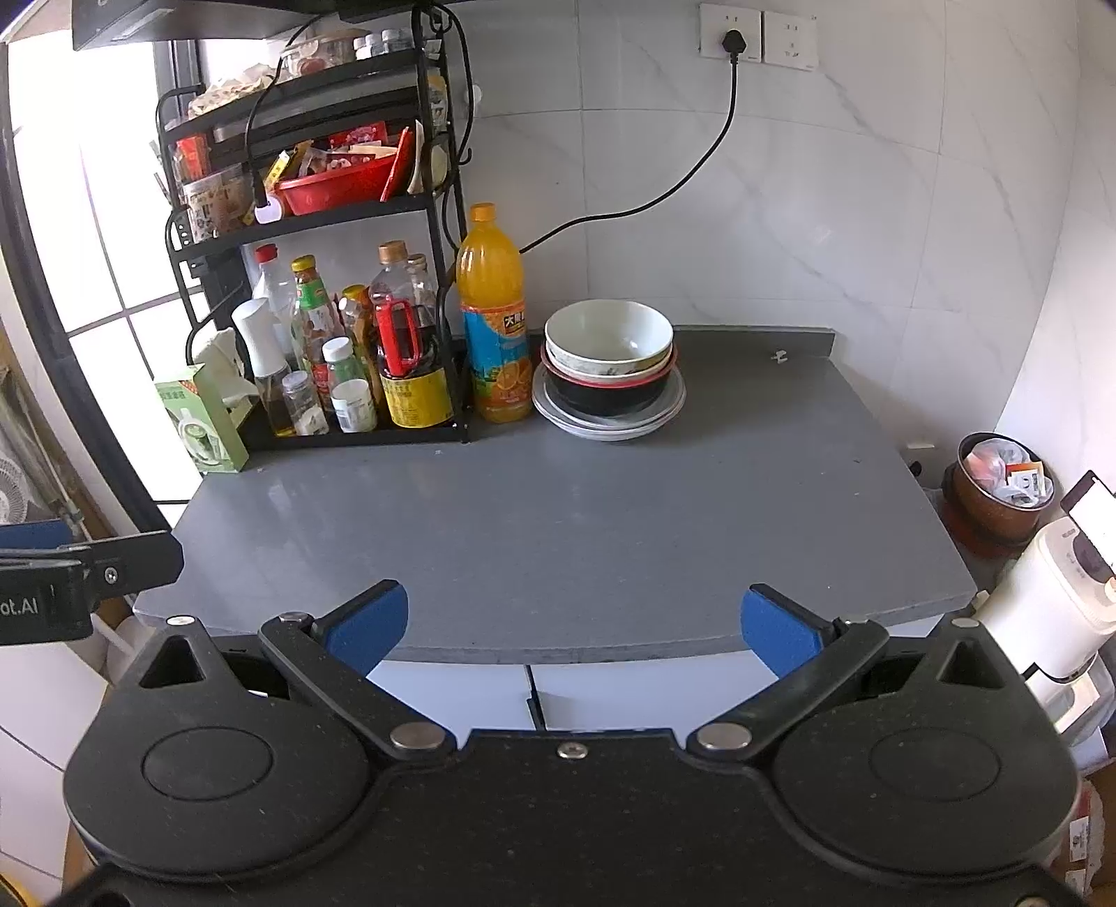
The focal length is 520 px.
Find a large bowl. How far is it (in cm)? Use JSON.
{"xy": [591, 335], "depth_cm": 68.5}
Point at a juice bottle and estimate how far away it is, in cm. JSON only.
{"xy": [489, 272], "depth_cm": 59.1}
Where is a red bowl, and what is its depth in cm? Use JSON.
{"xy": [339, 187], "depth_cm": 51.7}
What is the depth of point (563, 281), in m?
0.786
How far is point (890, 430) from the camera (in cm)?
97.4
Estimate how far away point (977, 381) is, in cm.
87.9
